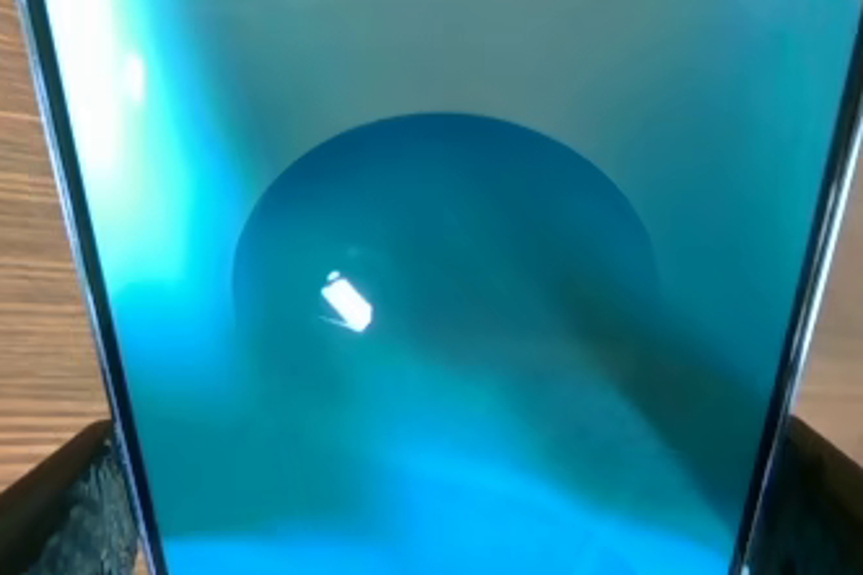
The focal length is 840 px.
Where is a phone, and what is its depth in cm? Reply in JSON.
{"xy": [452, 22], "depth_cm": 6.4}
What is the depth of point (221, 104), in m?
0.067
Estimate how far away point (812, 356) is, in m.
0.353
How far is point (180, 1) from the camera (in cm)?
6.3
